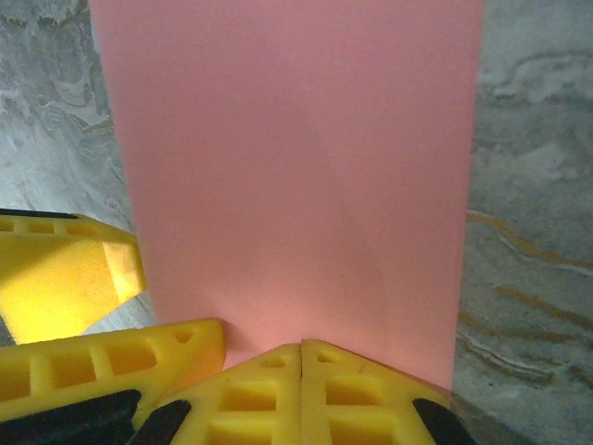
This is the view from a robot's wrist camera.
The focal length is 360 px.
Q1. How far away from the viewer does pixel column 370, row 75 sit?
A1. Approximately 62 millimeters

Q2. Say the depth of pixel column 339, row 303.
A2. Approximately 80 millimeters

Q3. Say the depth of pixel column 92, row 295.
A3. Approximately 134 millimeters

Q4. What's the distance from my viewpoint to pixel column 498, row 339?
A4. Approximately 60 millimeters

